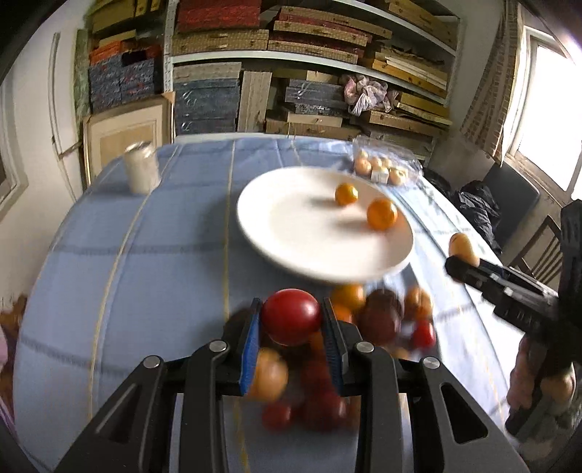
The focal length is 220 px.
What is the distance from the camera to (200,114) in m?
1.068

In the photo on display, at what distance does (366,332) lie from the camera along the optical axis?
0.564 feet

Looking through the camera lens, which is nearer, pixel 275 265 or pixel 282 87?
pixel 275 265

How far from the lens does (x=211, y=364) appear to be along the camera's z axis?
6.5 cm

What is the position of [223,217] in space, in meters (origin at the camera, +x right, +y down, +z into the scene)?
(-0.103, -0.045, 0.321)

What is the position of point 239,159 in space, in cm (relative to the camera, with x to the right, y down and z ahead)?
(-11.9, -20.2, 47.3)

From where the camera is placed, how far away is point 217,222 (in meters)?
0.314

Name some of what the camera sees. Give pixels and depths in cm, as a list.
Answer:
- table (120, 262): 23.5 cm
- can (141, 165): 30.8 cm
- red tomato (291, 316): 10.3 cm
- white plate (302, 233): 31.0 cm

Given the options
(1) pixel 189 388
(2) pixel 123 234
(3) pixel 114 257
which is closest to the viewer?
(1) pixel 189 388

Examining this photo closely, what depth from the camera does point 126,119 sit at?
84.8 cm

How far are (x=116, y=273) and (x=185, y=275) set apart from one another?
0.340ft

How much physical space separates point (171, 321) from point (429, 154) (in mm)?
1865

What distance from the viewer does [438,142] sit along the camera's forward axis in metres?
1.361

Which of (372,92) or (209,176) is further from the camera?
(372,92)

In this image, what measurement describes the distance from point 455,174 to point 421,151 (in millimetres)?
322

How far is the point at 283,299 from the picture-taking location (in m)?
0.109

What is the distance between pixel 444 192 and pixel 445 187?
0.409 metres

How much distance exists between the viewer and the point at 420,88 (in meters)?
1.057
